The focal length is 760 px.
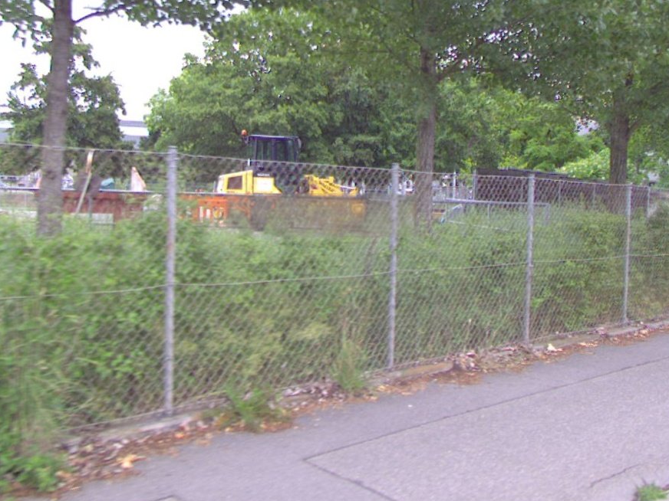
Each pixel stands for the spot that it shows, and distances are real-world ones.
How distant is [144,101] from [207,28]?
2783 inches

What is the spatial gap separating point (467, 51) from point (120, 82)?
161 feet

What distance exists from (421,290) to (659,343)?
3.09m

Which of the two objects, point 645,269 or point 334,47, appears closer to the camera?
point 334,47

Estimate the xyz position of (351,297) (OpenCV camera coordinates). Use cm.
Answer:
(12, 35, 599)

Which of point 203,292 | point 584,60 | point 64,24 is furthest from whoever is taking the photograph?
point 584,60

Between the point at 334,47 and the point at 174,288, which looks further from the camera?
the point at 334,47

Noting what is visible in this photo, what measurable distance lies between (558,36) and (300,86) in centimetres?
3723

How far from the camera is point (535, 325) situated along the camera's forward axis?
26.4 ft

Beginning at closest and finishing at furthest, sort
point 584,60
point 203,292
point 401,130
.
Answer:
point 203,292
point 584,60
point 401,130

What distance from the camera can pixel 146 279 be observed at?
472 cm

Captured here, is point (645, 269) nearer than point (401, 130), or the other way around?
point (645, 269)

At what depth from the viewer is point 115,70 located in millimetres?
52463

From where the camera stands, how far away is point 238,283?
16.6 feet

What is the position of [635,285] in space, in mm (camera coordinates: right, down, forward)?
(3459, 377, 9262)

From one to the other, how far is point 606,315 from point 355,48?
4.06 meters

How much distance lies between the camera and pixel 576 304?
8270 millimetres

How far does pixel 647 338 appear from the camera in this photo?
27.0ft

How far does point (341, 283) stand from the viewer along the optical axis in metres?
6.55

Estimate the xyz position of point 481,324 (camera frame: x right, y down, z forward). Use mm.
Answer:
(1311, 640, 7120)

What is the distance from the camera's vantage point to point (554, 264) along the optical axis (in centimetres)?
815

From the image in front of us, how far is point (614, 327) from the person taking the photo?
27.9 ft

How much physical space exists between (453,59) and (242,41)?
3.21 m
